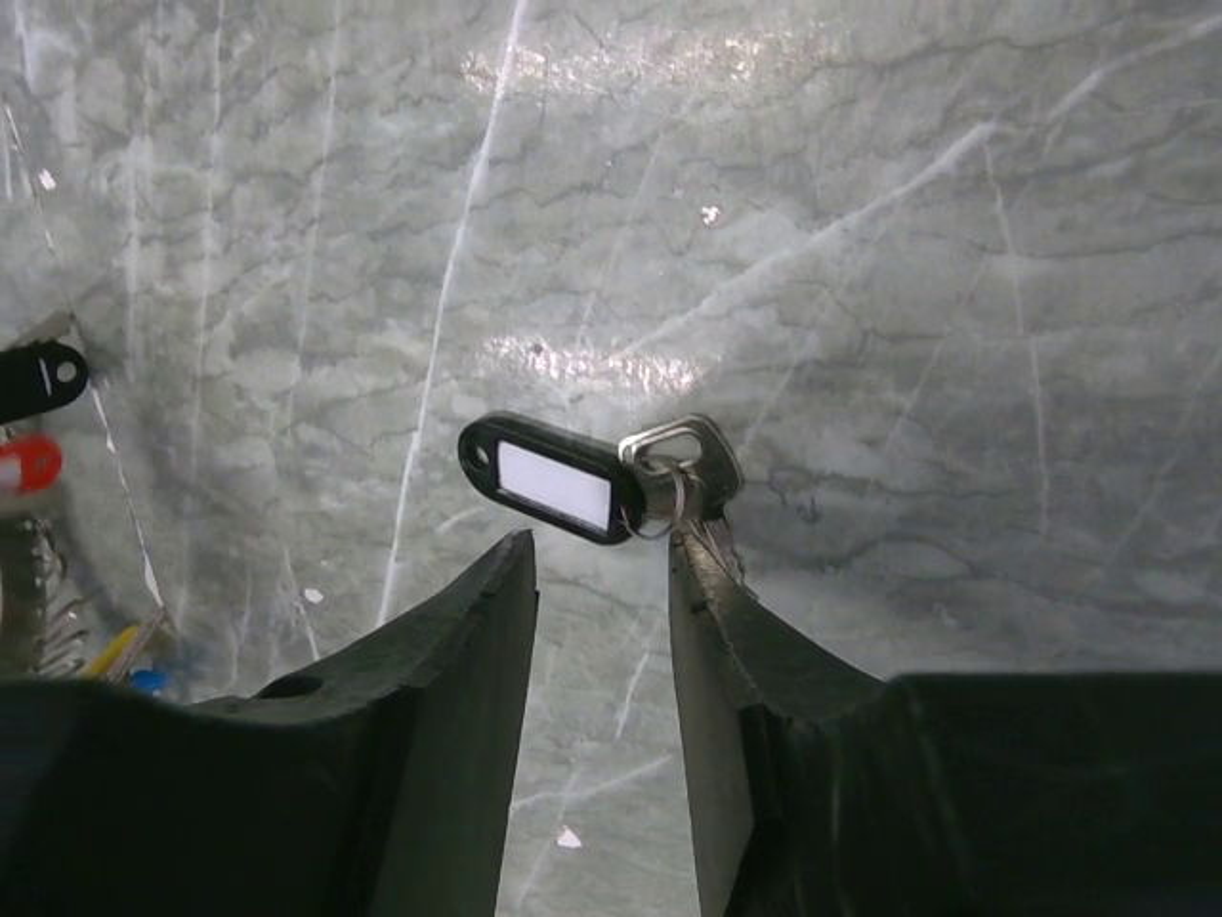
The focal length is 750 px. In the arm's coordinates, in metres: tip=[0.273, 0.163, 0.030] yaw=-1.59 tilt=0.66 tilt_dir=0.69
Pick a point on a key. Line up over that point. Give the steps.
Key: pixel (558, 476)
Spot straight below the gripper: (635, 514)
Gap right in the image ≈ -0.019 m
Gap up in the image ≈ 0.005 m
Image right, in the arm's axes = (cos(yaw), sin(yaw)) = (cos(-1.59), sin(-1.59)) = (-0.019, -1.000)
Image up, in the arm's axes = (-sin(yaw), cos(yaw)) = (1.000, -0.019)
Move = gap right × image right + gap up × image up = -0.019 × (-0.019, -1.000) + 0.005 × (1.000, -0.019) = (0.005, 0.019) m
Target = tip + move = (0.273, 0.163) + (0.005, 0.019) = (0.278, 0.182) m
Distance to move = √(0.005² + 0.019²) = 0.01965 m
Lined up already (within 0.02 m)? 0.01965 < 0.02, so yes
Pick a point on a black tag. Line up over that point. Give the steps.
Black tag: pixel (44, 377)
Spot straight below the gripper: (635, 514)
Gap right in the image ≈ -0.187 m
Gap up in the image ≈ 0.012 m
Image right, in the arm's axes = (cos(yaw), sin(yaw)) = (cos(-1.59), sin(-1.59)) = (-0.019, -1.000)
Image up, in the arm's axes = (-sin(yaw), cos(yaw)) = (1.000, -0.019)
Move = gap right × image right + gap up × image up = -0.187 × (-0.019, -1.000) + 0.012 × (1.000, -0.019) = (0.016, 0.187) m
Target = tip + move = (0.273, 0.163) + (0.016, 0.187) = (0.289, 0.350) m
Distance to move = √(0.016² + 0.187²) = 0.188 m
Lined up already (within 0.02 m)? 0.188 ≥ 0.02, so no
